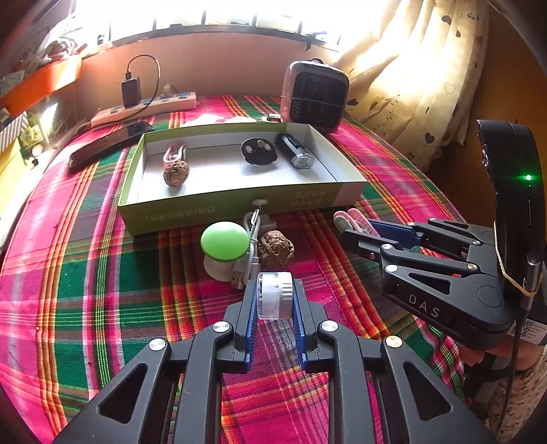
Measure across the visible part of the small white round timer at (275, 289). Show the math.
Real size ≈ 2.6 cm
Endpoints: (275, 272), (275, 320)
Size in the image = 320 - 272 = 48 px
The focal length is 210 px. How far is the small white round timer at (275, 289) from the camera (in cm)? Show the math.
Depth = focal length · real size / size in the image = 210 · 2.6 / 48 = 11.4 cm
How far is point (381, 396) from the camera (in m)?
0.049
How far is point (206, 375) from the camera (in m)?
0.050
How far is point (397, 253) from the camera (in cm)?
11.7
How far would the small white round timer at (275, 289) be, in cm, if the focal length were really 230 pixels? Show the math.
Depth = focal length · real size / size in the image = 230 · 2.6 / 48 = 12.5 cm
